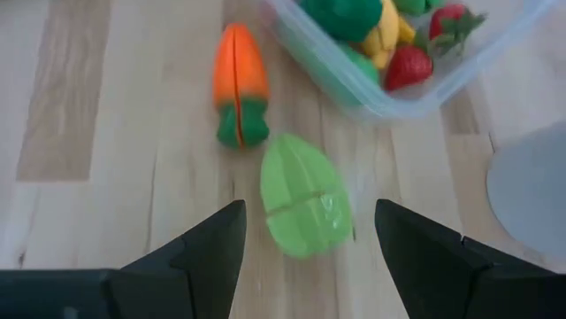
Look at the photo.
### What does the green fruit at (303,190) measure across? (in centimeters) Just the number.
5.0

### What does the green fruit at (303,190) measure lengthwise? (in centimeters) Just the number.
7.5

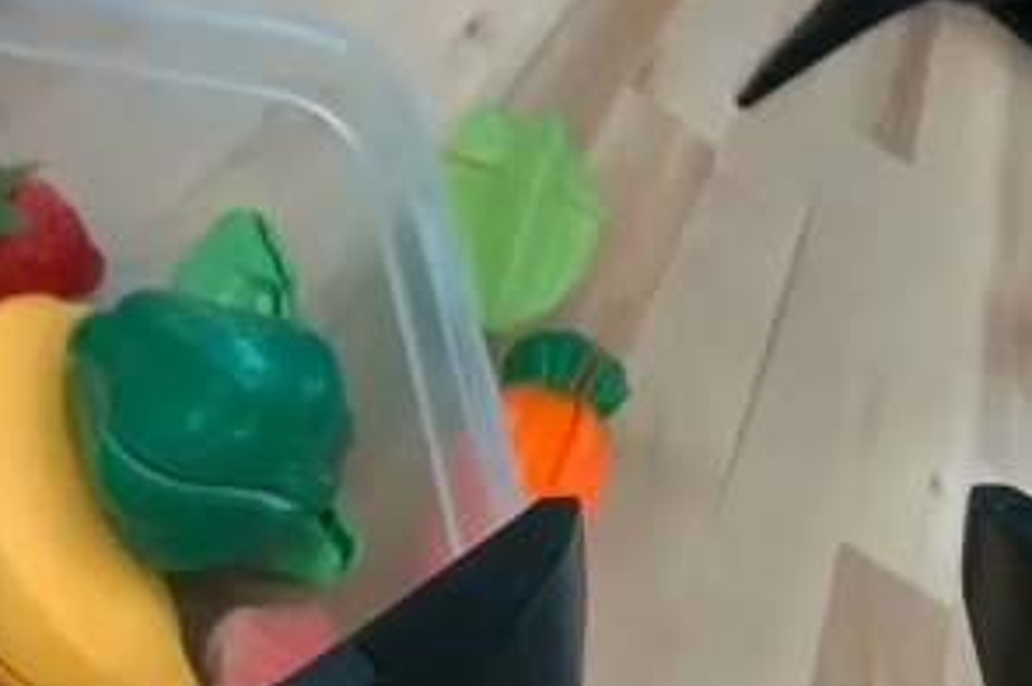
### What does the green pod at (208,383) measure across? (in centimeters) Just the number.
4.8

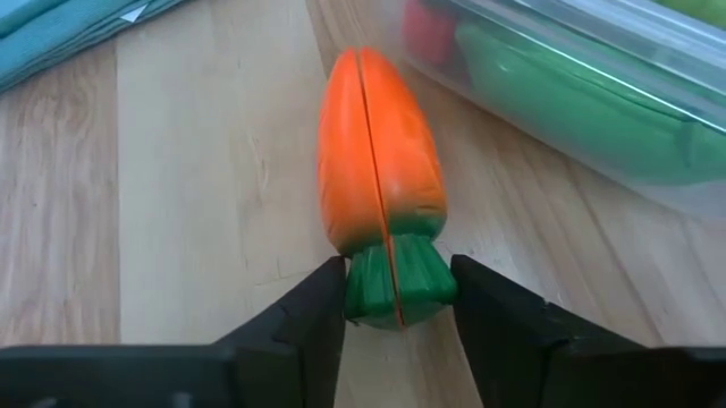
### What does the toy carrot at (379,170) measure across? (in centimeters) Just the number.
3.4

